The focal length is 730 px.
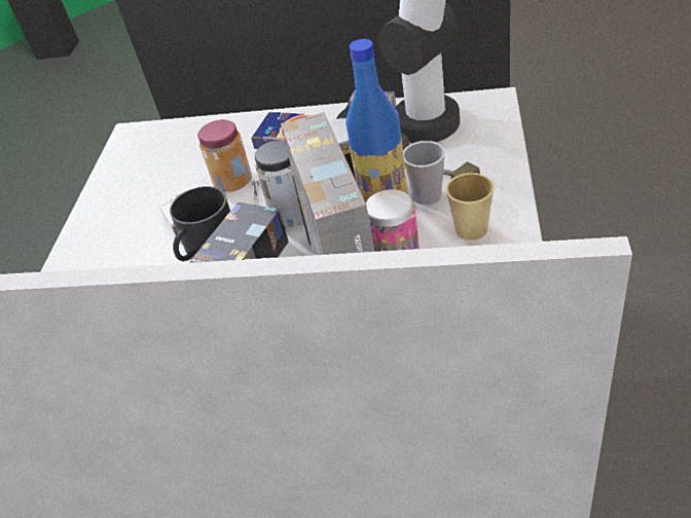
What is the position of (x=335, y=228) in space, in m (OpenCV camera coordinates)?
(-0.011, -0.033, 0.801)

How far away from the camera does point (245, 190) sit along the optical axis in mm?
1274

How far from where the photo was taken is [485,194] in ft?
3.567

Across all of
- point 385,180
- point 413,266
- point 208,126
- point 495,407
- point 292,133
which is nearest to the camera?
point 413,266

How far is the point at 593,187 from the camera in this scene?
223.6 centimetres

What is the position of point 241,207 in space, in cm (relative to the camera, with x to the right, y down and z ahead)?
(-16.1, -8.0, 113.0)

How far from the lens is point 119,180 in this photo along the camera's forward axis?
135.5cm

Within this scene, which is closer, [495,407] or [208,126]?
[495,407]

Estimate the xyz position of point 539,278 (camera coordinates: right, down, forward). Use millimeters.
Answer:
(154, 15, 583)

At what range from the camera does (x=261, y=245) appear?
42.69 inches

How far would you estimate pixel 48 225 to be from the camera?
8.265ft

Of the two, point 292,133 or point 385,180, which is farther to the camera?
point 385,180

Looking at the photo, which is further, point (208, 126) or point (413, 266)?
point (208, 126)

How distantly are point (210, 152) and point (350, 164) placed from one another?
0.252 meters

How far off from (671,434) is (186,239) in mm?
1155

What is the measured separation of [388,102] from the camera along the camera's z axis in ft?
3.325

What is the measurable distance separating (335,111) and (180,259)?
0.470m

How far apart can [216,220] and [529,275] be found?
2.098 ft

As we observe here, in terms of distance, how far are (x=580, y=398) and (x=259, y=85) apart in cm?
119.3

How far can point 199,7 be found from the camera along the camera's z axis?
1554 millimetres

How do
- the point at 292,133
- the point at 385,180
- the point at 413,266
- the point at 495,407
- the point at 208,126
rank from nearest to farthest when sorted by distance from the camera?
the point at 413,266
the point at 495,407
the point at 292,133
the point at 385,180
the point at 208,126

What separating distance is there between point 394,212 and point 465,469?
14.67 inches

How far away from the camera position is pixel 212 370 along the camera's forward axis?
0.701 metres
